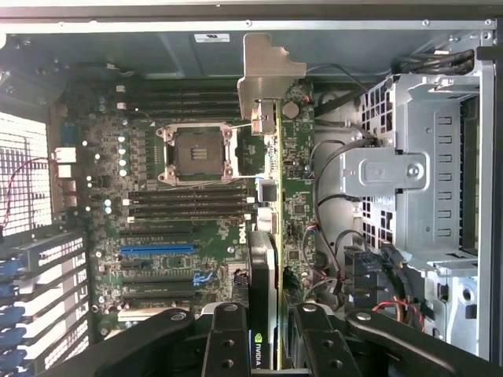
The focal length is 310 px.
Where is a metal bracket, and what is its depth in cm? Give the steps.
Pixel: (372, 172)
Opposite edges: (340, 172), (425, 172)
Size in the image = 425 - 340 = 85 px
True size ~ 8.7 cm
Depth = focal length * true size / size in the image = 310 * 8.7 / 85 = 31.7 cm
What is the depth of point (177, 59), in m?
0.318
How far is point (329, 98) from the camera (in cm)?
39.9
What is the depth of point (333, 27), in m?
0.235
